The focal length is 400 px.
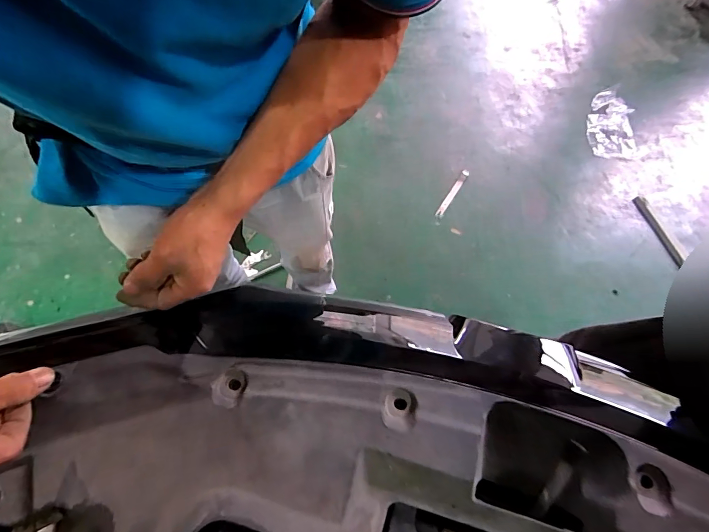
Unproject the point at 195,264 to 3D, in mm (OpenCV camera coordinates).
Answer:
(-144, -2, 360)

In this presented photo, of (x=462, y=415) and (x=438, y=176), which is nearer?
(x=462, y=415)

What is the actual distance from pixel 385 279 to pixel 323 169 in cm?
75.5

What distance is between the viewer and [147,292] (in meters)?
0.380

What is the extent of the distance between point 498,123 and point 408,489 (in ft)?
4.909

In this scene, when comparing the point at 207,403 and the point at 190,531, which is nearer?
the point at 190,531

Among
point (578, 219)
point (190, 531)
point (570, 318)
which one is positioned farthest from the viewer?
point (578, 219)

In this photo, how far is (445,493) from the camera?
1.104 ft

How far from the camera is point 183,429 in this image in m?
0.356

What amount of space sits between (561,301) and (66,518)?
1.271 m

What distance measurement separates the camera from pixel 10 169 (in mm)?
1462

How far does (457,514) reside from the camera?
0.337m

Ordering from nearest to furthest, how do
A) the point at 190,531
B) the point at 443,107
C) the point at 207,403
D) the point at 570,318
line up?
the point at 190,531
the point at 207,403
the point at 570,318
the point at 443,107

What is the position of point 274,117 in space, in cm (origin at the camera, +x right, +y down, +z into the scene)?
(-7.3, -13.6, 36.4)

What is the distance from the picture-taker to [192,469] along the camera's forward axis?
1.124 feet

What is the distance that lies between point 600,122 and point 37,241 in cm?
206.8

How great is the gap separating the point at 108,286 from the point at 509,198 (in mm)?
1389

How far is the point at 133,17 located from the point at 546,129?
1.587 meters

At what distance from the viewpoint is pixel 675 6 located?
1728 mm

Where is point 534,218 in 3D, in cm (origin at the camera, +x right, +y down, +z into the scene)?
(63.4, -16.8, 140.1)

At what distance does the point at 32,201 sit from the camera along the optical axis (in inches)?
55.84

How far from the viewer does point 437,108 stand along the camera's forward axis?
1.632 metres

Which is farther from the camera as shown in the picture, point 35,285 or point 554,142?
point 554,142
